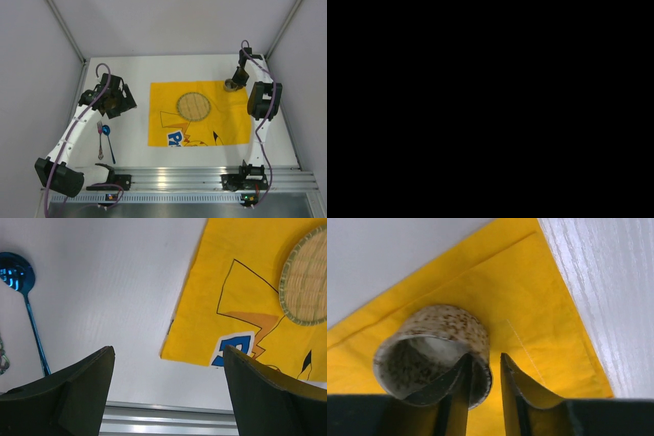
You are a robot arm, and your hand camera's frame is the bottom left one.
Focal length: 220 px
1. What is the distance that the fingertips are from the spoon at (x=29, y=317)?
roughly 23.4 centimeters
